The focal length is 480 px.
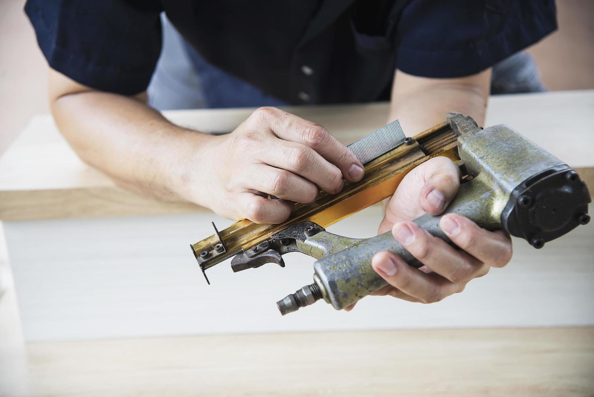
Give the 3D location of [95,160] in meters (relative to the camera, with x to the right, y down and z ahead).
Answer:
(-0.26, -0.05, 0.62)

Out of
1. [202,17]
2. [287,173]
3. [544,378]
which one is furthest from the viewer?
[202,17]

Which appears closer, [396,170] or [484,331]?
[396,170]

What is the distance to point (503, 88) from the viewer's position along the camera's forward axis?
0.93 meters

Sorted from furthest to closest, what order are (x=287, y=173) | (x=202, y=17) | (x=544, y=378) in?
(x=202, y=17) > (x=544, y=378) > (x=287, y=173)

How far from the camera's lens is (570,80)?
1.38m

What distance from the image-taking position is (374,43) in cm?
69

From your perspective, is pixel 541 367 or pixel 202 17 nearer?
pixel 541 367

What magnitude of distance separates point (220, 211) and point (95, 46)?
0.30 metres

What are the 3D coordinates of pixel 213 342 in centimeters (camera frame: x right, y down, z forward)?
(-12, 20, 68)

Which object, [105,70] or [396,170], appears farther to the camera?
[105,70]

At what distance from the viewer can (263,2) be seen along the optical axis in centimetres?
70

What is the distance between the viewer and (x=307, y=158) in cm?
40

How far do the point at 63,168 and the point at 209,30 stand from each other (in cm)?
31

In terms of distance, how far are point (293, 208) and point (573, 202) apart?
218mm

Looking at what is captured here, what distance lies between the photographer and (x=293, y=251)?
1.33 feet

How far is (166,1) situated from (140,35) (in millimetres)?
57

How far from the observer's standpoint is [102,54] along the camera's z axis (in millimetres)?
622

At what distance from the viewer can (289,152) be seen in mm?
406

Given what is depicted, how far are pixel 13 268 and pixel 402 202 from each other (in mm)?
540

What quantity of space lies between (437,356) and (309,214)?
0.33 meters

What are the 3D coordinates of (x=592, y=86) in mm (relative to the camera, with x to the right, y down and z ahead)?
(832, -316, 1355)

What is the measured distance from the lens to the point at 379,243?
360mm
